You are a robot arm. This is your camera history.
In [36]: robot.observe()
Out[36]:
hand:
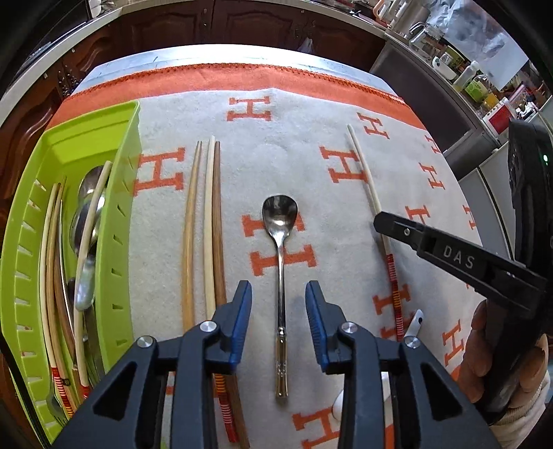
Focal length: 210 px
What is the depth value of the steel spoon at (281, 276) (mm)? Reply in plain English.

About 139 mm.

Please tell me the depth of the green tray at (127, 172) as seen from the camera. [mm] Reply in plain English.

Looks like 120 mm.

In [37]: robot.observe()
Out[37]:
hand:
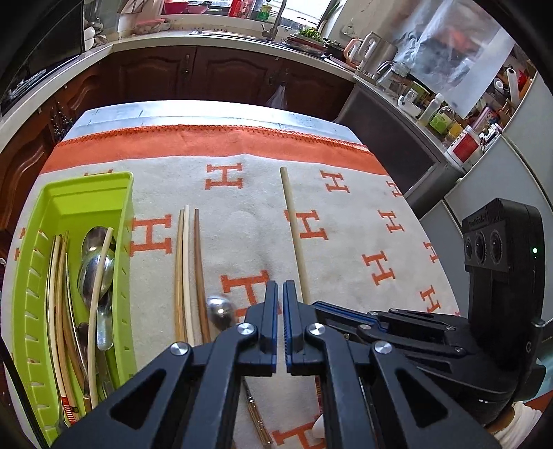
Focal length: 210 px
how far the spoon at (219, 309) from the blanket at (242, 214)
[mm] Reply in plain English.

About 107 mm apart.

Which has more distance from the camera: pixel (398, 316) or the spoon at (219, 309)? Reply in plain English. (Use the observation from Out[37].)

Probably the spoon at (219, 309).

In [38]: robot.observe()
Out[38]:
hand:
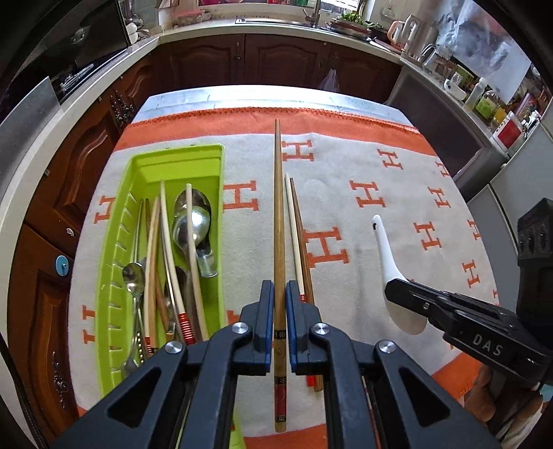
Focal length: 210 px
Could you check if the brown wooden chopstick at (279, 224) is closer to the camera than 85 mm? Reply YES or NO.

NO

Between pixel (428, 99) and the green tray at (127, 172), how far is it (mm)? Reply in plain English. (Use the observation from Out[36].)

It's about 868 mm.

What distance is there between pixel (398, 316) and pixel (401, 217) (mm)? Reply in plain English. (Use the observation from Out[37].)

I'd say 272 mm.

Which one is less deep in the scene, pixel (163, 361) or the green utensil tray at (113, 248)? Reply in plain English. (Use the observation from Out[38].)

Pixel (163, 361) sits closer.

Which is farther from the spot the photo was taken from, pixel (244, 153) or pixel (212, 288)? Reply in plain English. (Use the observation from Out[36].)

Pixel (244, 153) is more distant.

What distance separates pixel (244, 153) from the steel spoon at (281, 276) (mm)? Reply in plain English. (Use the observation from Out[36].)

108 mm or so.

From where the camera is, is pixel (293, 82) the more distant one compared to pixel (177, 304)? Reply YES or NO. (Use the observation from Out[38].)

YES

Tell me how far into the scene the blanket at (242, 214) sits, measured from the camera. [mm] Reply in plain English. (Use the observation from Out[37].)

Roughly 228 mm.

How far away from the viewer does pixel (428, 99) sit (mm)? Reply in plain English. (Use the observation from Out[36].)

About 492 mm.

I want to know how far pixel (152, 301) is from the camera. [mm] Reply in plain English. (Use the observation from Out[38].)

Looks like 165 mm.

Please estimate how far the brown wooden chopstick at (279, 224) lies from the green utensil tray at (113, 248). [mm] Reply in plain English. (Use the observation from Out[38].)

Best guess: 161 mm.

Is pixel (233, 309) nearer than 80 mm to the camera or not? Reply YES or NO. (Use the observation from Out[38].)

NO

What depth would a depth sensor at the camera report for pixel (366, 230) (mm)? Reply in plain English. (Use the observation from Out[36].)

It's roughly 174 mm from the lens.

